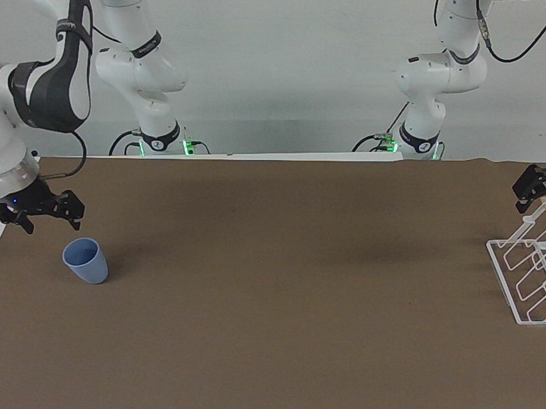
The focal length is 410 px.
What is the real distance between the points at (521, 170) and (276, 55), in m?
0.994
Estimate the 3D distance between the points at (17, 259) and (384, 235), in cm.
93.6
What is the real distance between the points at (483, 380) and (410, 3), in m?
1.308
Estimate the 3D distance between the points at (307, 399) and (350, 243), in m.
0.412
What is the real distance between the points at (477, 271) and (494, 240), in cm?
11.4
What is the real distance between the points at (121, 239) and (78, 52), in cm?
51.3
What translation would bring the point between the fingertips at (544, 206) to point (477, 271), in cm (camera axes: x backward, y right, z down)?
-28.6, 1.6, 13.9
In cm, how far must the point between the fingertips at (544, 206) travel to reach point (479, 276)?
31.9
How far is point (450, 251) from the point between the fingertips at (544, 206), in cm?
33.3
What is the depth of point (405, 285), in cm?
99.8
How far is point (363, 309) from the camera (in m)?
0.960
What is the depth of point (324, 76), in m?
1.704
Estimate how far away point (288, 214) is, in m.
1.123
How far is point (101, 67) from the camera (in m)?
1.097
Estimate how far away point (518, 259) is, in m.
1.039
